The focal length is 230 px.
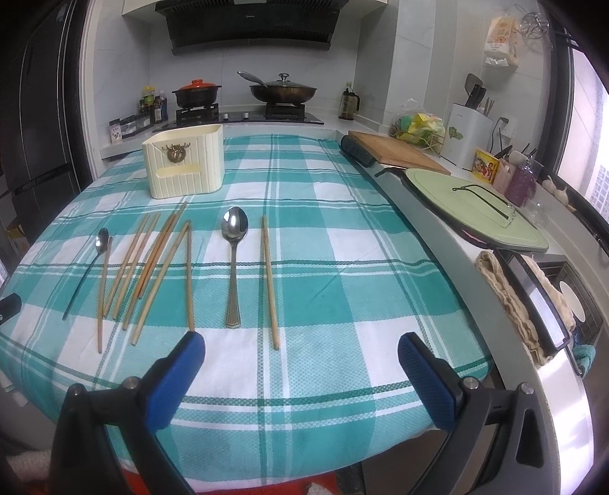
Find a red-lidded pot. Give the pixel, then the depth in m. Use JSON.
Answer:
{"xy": [196, 93], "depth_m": 0.770}

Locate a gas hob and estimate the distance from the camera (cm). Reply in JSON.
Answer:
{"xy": [247, 114], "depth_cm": 81.2}

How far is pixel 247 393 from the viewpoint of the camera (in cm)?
17.0

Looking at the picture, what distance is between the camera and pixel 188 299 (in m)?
0.236

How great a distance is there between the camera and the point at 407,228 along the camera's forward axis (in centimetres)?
38.4

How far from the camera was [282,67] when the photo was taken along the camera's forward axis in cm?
97.7

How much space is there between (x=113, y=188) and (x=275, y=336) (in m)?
0.593

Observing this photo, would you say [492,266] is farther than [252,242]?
No

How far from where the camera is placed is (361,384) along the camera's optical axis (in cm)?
18.3

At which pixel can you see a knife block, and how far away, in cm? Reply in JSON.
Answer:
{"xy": [470, 140], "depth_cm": 58.4}

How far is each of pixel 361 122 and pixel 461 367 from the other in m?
1.176

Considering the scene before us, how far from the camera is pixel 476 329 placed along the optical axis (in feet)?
0.748

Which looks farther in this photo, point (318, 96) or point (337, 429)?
point (318, 96)

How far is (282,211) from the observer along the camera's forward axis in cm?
39.2

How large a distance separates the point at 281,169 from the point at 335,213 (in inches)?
8.98

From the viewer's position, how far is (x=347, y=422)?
0.522 feet

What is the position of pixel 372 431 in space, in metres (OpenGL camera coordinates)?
(0.061, -0.143, -0.155)

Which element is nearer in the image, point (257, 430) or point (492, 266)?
point (257, 430)

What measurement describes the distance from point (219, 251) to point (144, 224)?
6.78 inches

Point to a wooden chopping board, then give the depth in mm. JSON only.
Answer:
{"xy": [396, 156], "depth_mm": 489}

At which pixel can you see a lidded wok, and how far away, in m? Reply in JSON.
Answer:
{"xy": [283, 91], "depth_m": 0.793}

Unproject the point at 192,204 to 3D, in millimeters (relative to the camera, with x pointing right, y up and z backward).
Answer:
(-200, 110, -394)

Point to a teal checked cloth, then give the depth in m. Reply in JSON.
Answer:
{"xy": [324, 248], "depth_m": 0.325}
